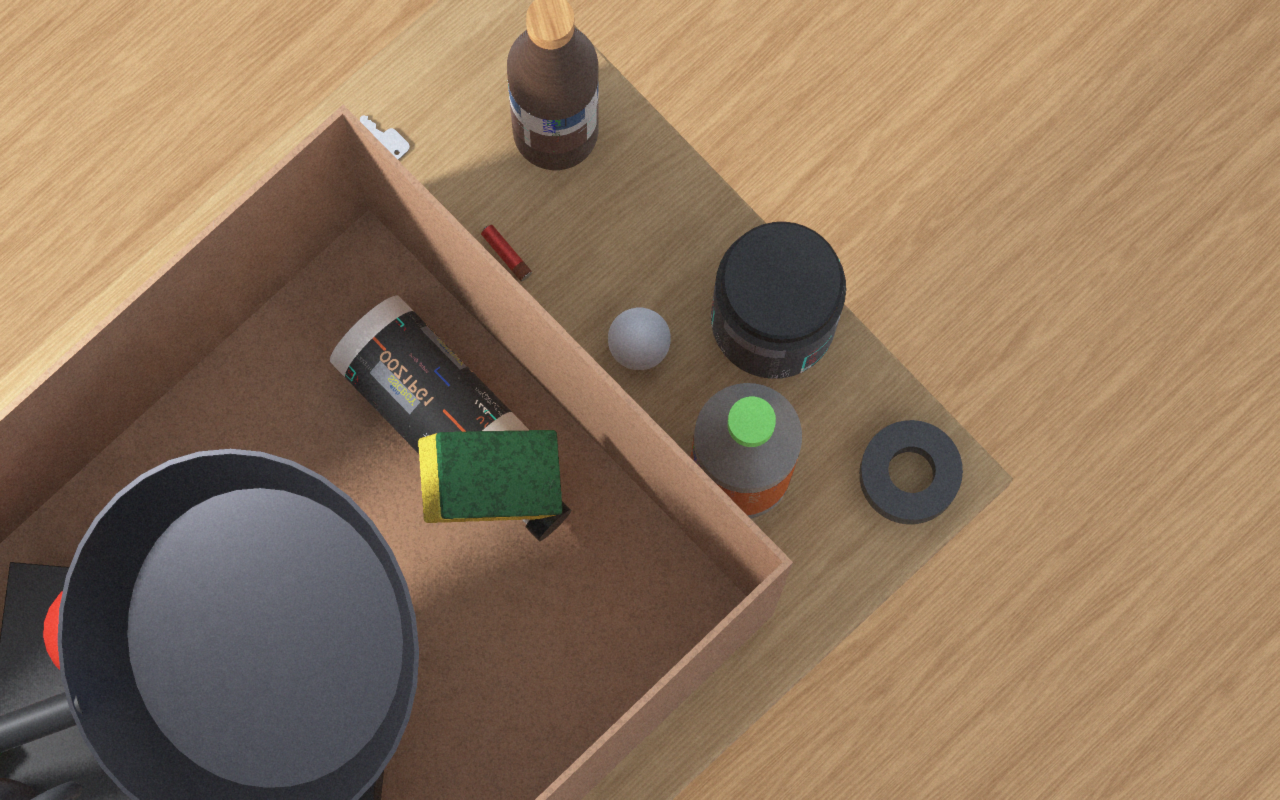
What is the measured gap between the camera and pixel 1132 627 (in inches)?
116.97

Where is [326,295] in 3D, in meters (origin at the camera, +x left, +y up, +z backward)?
(0.216, 0.072, -2.098)

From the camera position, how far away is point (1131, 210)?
3062 millimetres

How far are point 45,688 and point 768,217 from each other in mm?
1248

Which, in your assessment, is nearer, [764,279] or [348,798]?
[348,798]

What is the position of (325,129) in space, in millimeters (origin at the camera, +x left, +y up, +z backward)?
(196, 168, -1898)

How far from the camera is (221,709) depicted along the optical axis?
1896 millimetres

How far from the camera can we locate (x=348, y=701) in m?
1.87

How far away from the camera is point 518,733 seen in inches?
80.11

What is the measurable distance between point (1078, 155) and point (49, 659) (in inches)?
56.24

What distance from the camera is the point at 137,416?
81.60 inches

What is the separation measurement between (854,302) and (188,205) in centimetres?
67.2

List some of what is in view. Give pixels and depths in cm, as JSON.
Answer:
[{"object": "bottle", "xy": [748, 445], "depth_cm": 192.5}]

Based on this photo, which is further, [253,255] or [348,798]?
[253,255]

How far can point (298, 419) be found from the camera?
2079 millimetres

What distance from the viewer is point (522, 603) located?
2.05 metres

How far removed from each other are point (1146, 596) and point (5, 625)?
4.408 ft

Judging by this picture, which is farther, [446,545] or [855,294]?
[855,294]
